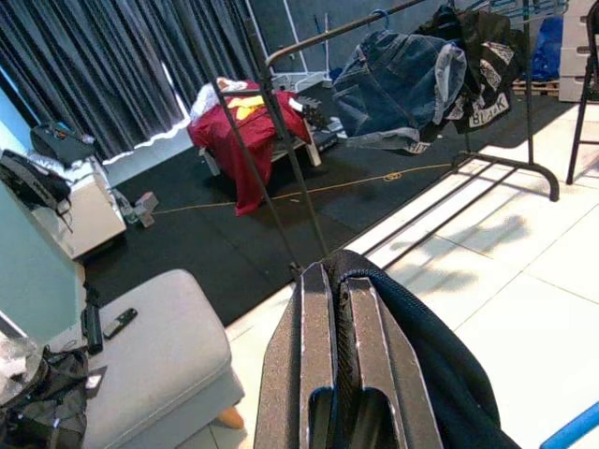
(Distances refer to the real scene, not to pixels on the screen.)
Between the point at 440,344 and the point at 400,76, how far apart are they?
1055mm

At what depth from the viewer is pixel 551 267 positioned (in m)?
1.217

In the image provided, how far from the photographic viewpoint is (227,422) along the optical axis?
107.0 cm

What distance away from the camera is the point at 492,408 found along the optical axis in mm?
107

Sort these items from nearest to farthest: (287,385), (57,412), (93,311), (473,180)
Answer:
1. (287,385)
2. (57,412)
3. (93,311)
4. (473,180)

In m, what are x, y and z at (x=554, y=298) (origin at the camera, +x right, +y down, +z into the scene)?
(0.761, 0.231, 1.130)

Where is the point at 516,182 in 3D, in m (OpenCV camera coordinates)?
(0.913, -0.168, 1.602)

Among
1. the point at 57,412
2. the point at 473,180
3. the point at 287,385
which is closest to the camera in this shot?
the point at 287,385

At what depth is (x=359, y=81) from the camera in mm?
1057

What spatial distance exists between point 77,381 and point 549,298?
1329mm

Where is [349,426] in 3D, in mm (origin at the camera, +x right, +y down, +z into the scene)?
(8, 36, 66)

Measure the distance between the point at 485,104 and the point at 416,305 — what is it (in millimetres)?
1248

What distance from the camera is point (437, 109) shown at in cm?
104.3

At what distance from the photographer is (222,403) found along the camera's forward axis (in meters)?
0.982

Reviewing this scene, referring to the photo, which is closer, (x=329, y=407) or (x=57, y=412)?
(x=329, y=407)

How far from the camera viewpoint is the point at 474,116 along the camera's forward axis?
46.81 inches

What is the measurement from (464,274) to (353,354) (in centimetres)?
136.2

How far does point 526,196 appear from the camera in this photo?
1.515m

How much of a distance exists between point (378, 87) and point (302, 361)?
1.083 metres

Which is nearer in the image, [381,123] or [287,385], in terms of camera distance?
[287,385]

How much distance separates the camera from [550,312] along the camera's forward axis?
1.098 m

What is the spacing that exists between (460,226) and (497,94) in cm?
54.5

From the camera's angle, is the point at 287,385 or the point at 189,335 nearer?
the point at 287,385
